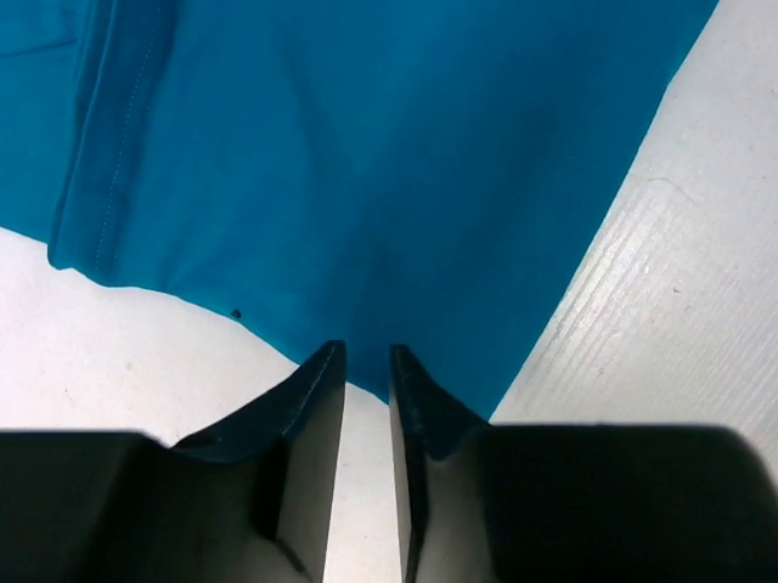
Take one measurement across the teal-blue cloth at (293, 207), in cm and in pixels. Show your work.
True span ≈ 20.7 cm
Endpoints: (57, 207), (607, 207)
Span in pixels = 607 - 57 = 550 px
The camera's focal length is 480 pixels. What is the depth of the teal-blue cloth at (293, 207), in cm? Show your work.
Depth = focal length × true span / span in pixels = 480 × 20.7 / 550 = 18.1 cm
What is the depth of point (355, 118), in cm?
16.6
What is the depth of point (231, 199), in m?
0.180
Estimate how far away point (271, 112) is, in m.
0.170
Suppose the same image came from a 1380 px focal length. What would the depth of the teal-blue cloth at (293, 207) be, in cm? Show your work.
Depth = focal length × true span / span in pixels = 1380 × 20.7 / 550 = 51.9 cm
